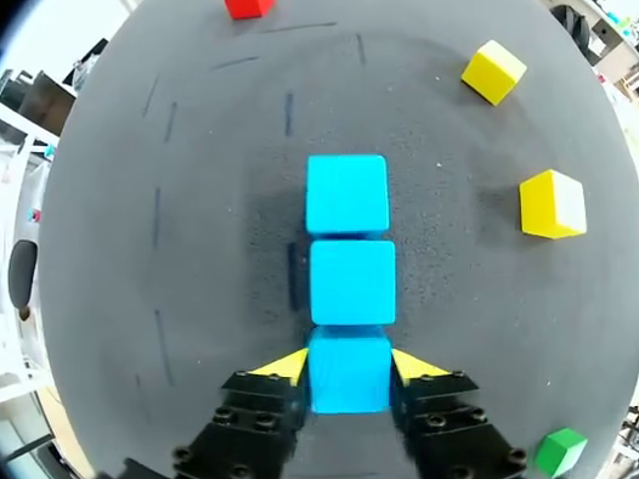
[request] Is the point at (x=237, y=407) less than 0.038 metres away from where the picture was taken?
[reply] No.
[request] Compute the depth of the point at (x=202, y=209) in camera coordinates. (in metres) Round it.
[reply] 0.13 metres.
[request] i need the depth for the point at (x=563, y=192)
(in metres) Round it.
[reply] 0.08 metres.
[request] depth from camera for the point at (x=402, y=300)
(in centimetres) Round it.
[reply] 11 centimetres.
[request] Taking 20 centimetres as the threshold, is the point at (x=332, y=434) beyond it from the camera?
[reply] No.
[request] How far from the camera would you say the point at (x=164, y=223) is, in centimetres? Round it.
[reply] 13 centimetres.
